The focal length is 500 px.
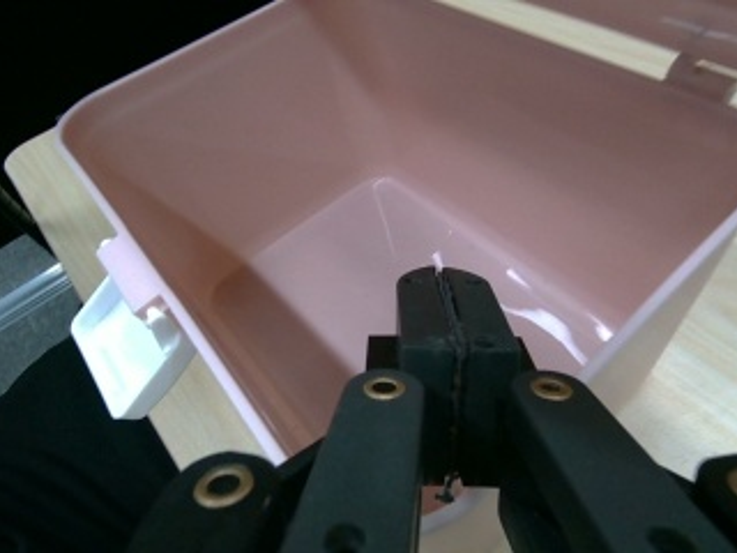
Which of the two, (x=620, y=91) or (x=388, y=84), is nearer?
(x=620, y=91)

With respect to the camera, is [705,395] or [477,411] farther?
[705,395]

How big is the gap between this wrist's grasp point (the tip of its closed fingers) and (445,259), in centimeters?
17.8

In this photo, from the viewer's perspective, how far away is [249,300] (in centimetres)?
29.2

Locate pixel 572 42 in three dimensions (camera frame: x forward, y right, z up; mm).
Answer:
(397, 166, 190)

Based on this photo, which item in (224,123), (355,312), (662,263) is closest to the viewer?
(662,263)

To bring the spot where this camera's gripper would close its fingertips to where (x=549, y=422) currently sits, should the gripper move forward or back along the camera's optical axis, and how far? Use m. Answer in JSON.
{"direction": "back", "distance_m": 0.052}

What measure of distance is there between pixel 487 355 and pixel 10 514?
0.344 metres

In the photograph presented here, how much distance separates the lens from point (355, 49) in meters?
0.262

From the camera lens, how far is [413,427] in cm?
6.0

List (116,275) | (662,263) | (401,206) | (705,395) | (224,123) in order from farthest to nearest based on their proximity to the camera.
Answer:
1. (401,206)
2. (224,123)
3. (705,395)
4. (662,263)
5. (116,275)

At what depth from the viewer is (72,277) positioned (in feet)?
1.104

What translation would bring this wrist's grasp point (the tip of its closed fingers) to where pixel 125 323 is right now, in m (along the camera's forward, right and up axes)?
(0.046, -0.089, -0.008)

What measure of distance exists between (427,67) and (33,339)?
118.7 centimetres

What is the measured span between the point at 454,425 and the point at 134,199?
0.208 m

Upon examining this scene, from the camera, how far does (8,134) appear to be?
83.1 cm

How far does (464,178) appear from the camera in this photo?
0.887 feet

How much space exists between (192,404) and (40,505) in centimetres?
13.6

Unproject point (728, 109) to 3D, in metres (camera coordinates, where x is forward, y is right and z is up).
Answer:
(0.139, 0.105, 0.049)

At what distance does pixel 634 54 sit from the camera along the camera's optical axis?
374mm

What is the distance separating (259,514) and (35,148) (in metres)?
0.497

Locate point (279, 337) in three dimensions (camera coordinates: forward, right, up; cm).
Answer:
(27.4, -4.7, -3.3)

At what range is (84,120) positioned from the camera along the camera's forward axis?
0.210m

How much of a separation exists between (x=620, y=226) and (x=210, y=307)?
0.716 ft

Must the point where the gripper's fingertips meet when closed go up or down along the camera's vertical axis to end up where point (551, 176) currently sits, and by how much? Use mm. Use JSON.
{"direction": "up", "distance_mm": 50}

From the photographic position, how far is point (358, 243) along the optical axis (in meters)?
0.304

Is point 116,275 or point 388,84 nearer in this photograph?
point 116,275
